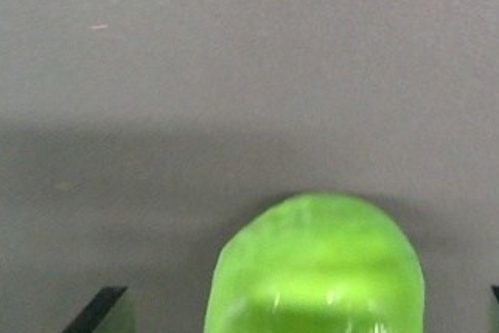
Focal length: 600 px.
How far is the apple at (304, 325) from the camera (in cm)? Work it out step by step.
Real span ≈ 6.4 cm
Edge pixels: (204, 325), (423, 325)
Span in pixels = 423 − 204 = 219 px
Depth = focal length × real span ÷ span in pixels = 600 × 6.4 ÷ 219 = 17.5 cm
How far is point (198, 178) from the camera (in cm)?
22.4
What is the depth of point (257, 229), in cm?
19.2
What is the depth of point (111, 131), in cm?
22.1
